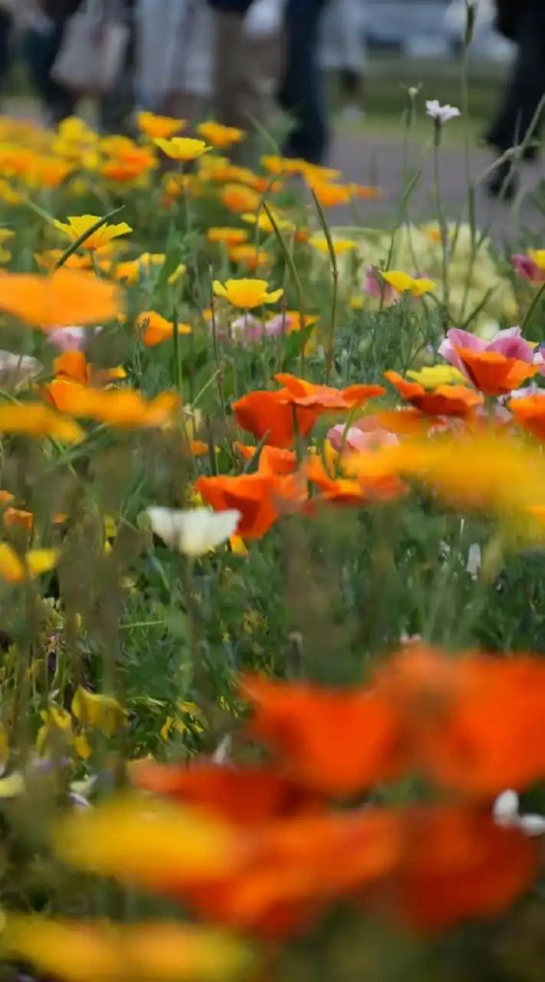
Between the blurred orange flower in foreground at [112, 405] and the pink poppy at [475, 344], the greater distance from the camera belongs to the pink poppy.
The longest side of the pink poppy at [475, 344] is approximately 52 mm.
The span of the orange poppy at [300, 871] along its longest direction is 67 mm.
